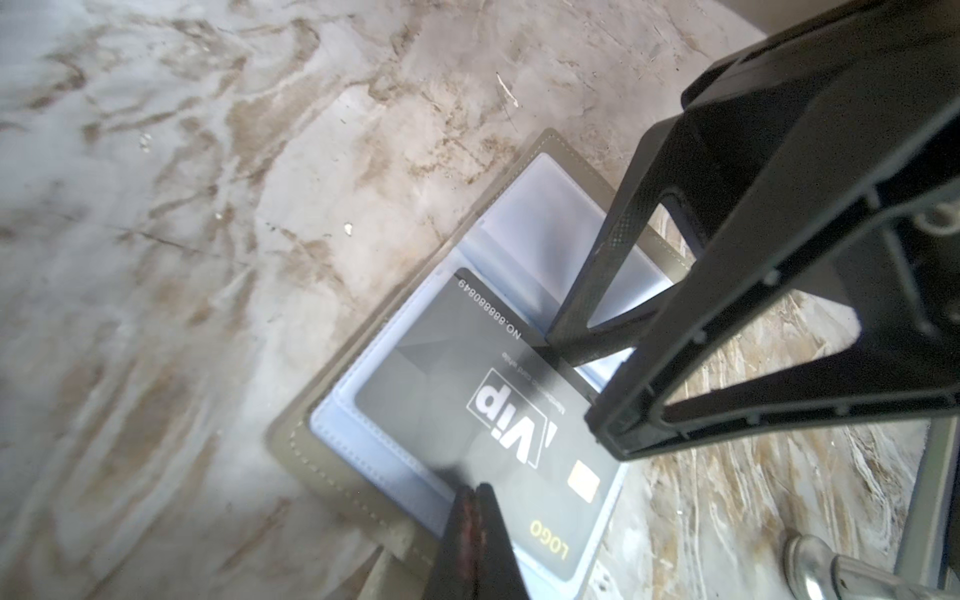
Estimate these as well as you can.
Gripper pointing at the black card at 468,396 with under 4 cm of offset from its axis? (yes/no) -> yes
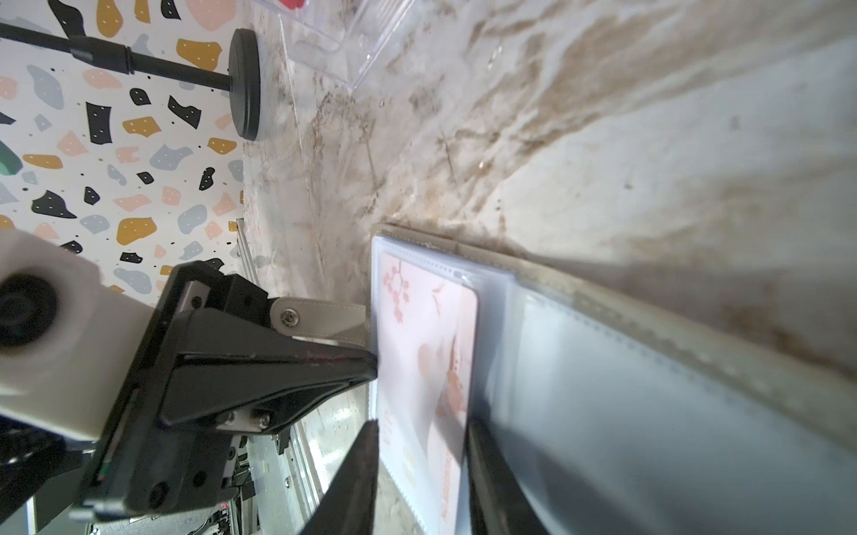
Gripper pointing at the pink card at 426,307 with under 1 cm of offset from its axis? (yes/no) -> no
